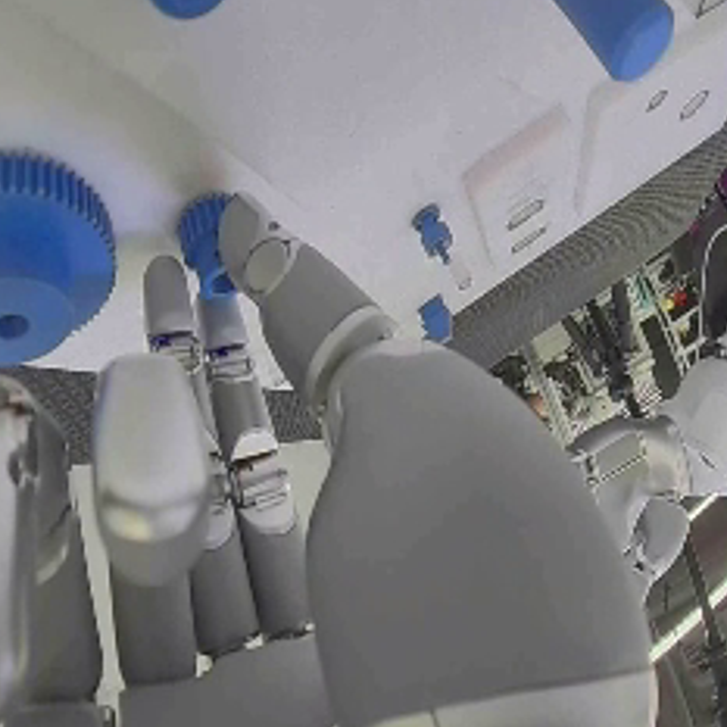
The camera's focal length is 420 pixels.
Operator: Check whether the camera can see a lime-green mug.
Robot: No.
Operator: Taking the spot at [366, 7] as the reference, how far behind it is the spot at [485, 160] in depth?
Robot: The difference in camera distance, the spot at [485, 160] minus the spot at [366, 7], is 8.7cm.
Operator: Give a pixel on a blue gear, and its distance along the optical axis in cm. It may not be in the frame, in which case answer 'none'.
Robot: [7, 251], 7.4cm
